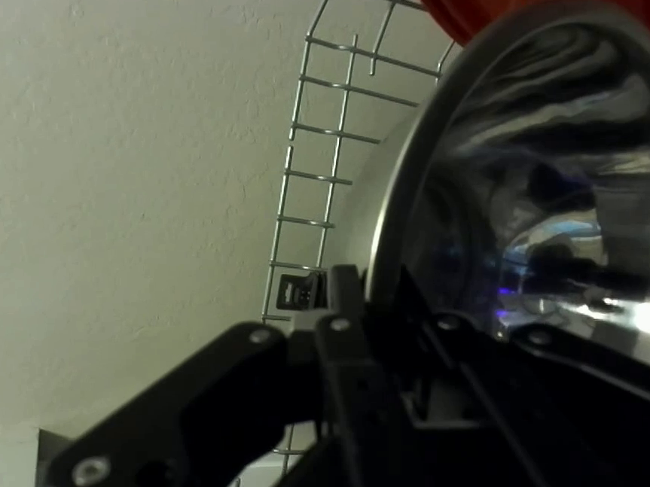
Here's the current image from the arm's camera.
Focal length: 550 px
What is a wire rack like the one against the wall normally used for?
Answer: Holding or drying dishes
Depth of the wall at <50, 208> from the viewer?
Answer: 51.8 centimeters
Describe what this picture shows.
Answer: A black gripper is at the rim of a shiny metal bowl, with a metal wire rack beside it. Part of a red object shows at the top, and a pale textured wall fills the left side.
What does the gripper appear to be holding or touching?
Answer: The rim of a metal bowl
